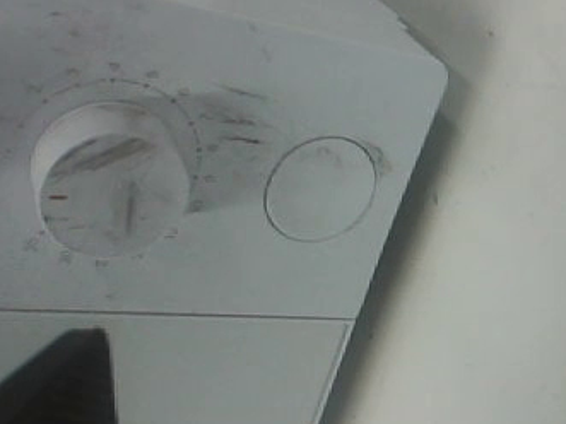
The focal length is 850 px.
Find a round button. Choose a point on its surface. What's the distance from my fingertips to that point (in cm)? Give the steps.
Where the fingertips would meet: at (343, 391), depth ≈ 12.0 cm
Round button: at (320, 188), depth ≈ 25.2 cm
Forward = object depth - fingertip depth = 25.2 - 12.0 = 13.2 cm
Right of the fingertips ≈ -0.7 cm
Down from the fingertips ≈ -2.5 cm
Straight-line distance = √(forward² + right² + down²) = √(13.2² + (-0.7)² + (-2.5)²) = 13.5 cm
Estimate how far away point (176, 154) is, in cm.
21.2
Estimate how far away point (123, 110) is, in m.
0.21
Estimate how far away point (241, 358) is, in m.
0.27
